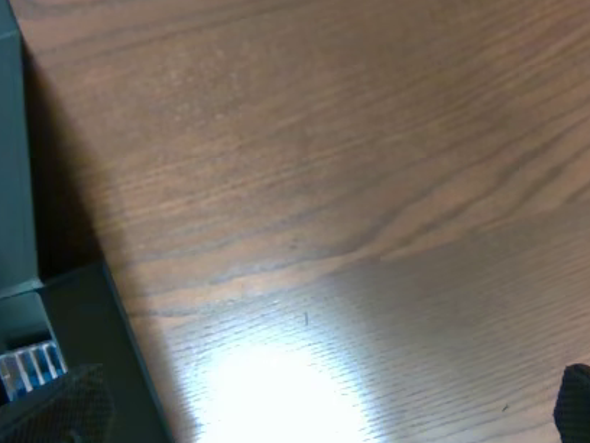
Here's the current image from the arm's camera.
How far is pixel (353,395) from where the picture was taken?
35.8cm
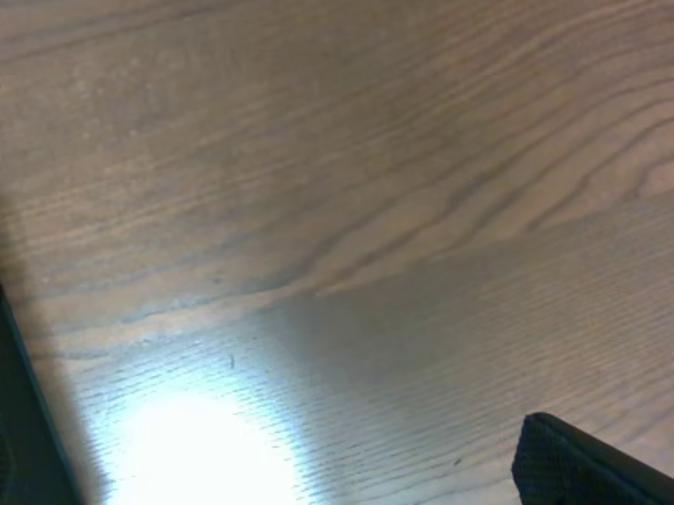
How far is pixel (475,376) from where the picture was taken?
37.7cm
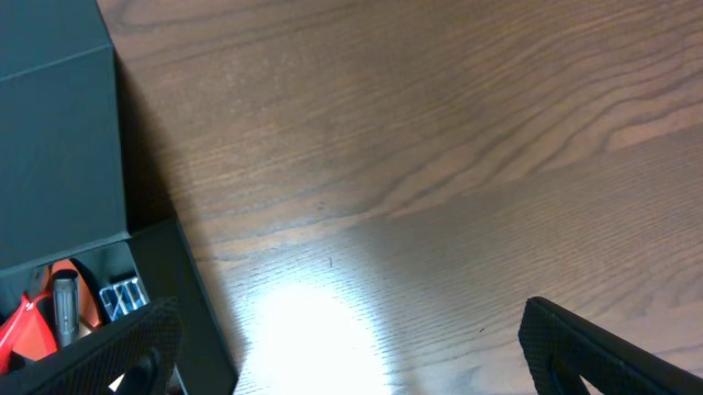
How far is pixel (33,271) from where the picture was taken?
33.7cm
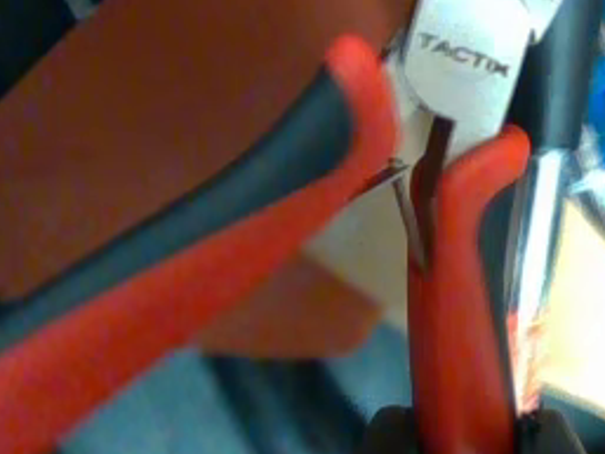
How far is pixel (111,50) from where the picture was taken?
13.2cm
